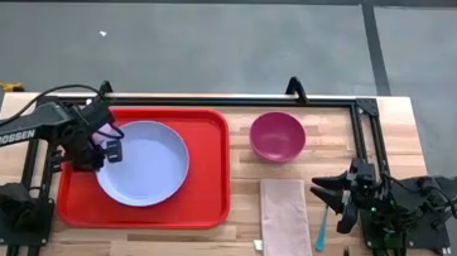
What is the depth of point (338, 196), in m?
0.846
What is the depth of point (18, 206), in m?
0.893
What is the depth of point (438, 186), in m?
0.824
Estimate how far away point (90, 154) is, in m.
0.945
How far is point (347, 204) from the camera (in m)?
0.818
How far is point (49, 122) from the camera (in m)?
0.784
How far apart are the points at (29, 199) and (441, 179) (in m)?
0.898
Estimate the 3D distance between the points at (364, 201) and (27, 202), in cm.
73.7
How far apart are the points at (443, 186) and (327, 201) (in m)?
0.232
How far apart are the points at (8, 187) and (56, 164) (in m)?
0.117
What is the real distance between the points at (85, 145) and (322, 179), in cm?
54.1
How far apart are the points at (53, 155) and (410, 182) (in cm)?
78.6
